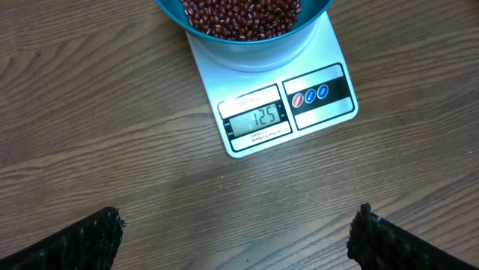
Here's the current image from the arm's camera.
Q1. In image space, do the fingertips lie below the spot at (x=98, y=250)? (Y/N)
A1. N

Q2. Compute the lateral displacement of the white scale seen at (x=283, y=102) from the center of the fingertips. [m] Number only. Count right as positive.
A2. 0.046

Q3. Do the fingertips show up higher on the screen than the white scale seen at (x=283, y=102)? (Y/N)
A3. N

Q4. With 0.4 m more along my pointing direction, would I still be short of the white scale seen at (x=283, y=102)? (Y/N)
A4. N

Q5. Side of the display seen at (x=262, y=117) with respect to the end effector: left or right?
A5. right

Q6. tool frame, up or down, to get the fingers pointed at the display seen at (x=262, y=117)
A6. down

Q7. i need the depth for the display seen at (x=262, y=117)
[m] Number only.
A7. 0.262

